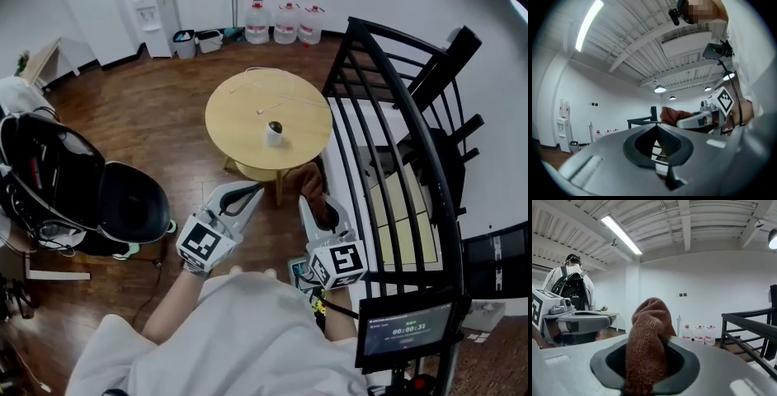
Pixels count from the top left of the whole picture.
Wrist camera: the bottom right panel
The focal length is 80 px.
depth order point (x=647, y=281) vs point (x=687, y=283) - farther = point (x=647, y=281)
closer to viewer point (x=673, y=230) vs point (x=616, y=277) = point (x=673, y=230)
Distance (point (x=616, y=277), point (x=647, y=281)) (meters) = 1.40
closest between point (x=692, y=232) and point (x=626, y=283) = point (x=692, y=232)
